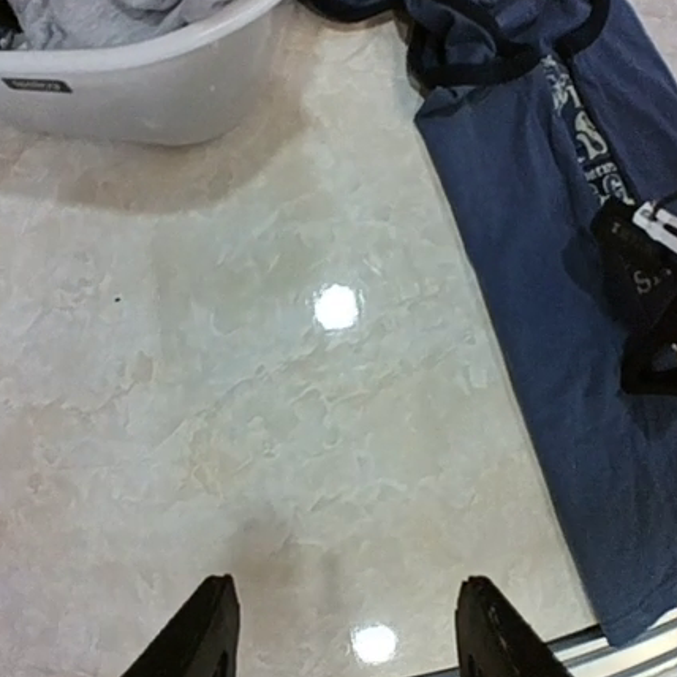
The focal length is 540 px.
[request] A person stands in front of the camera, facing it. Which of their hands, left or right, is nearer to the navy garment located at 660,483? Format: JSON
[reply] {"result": "left"}
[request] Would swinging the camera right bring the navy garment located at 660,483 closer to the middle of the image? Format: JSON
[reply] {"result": "yes"}
